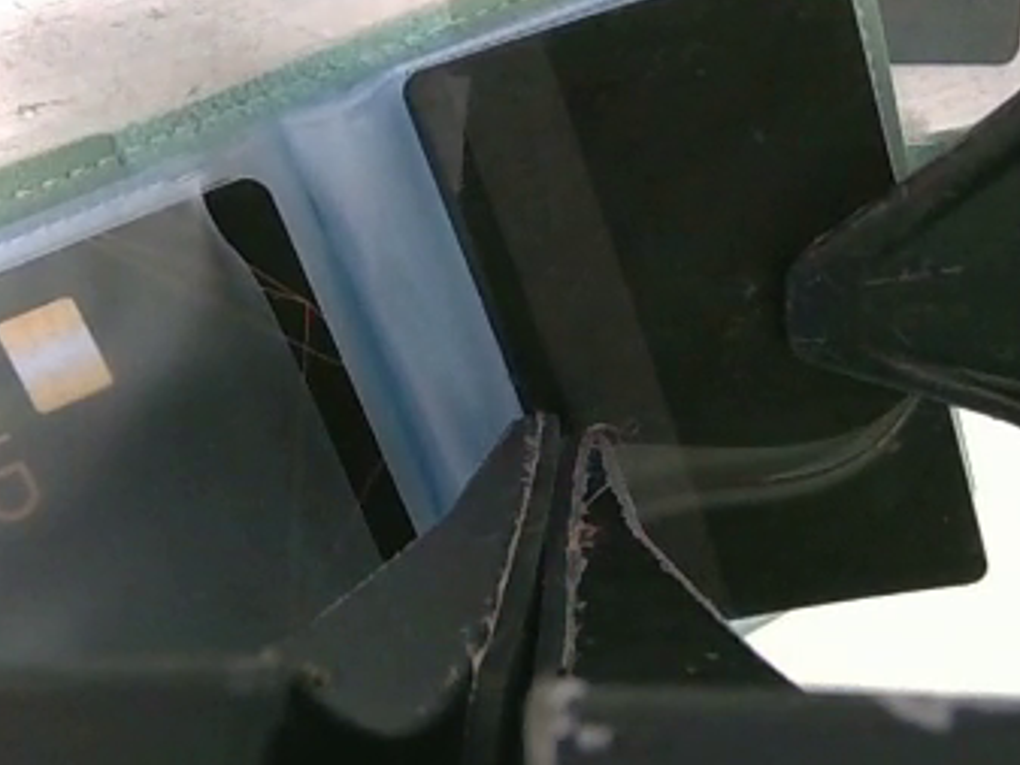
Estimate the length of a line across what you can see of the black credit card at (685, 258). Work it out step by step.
Physical span ~ 7.9 cm
Endpoints: (619, 9), (778, 608)
Span in the image = sqrt((778 - 619)**2 + (608 - 9)**2) = 620 px
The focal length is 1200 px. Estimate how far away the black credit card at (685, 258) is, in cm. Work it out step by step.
Distance = focal length * physical span / span in the image = 1200 * 7.9 / 620 = 15.3 cm
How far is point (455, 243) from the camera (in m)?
0.14
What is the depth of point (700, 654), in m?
0.08
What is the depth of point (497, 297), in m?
0.14
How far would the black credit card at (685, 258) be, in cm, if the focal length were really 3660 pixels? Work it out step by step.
Distance = focal length * physical span / span in the image = 3660 * 7.9 / 620 = 46.6 cm
